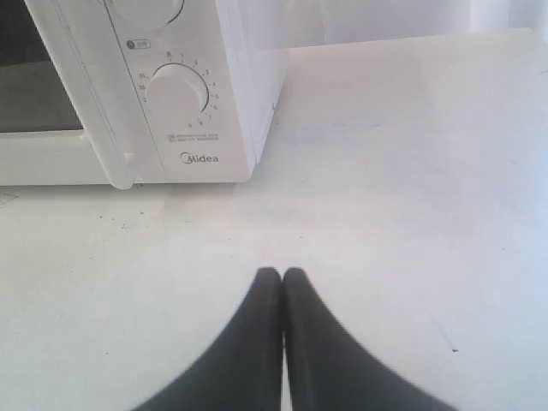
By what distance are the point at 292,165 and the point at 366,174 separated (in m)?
0.07

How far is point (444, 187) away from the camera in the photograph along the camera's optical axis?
375mm

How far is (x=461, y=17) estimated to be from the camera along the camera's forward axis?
69.6 cm

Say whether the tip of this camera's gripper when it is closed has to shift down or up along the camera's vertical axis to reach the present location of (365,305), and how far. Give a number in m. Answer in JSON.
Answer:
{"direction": "down", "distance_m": 0.046}

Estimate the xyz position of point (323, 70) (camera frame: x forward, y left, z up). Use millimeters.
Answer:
(616, -73, 171)

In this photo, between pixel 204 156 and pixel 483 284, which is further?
pixel 204 156

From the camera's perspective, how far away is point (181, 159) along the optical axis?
0.38 m

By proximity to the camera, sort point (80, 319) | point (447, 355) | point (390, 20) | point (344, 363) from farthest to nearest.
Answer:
point (390, 20) > point (80, 319) > point (447, 355) > point (344, 363)

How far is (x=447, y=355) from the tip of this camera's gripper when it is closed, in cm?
18.0

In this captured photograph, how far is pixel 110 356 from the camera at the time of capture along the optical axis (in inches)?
11.07

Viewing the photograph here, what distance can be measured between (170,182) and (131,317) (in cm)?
13.6

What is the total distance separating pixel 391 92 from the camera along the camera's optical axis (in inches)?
21.12

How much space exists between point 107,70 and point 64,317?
18.7cm

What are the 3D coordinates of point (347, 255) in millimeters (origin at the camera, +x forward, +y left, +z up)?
(325, -57, -52)

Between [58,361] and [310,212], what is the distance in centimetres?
21.7

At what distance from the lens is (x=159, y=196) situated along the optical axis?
16.40 inches

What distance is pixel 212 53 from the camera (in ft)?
1.03

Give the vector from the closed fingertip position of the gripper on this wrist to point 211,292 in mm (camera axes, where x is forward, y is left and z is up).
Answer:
(193, 47, -44)

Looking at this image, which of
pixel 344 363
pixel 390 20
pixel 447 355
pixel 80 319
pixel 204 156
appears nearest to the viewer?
pixel 344 363

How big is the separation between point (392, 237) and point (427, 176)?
9.0 cm

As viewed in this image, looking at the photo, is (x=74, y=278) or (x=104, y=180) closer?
(x=74, y=278)

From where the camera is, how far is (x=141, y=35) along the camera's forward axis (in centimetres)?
30.8

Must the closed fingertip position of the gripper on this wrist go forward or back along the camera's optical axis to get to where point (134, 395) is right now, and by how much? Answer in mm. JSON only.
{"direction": "forward", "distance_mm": 138}

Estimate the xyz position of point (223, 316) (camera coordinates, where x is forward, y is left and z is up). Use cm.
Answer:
(29.4, 3.5, -9.0)

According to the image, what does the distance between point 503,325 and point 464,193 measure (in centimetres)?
13.2

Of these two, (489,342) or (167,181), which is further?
(167,181)

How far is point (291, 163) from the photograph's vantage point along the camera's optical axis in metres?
0.44
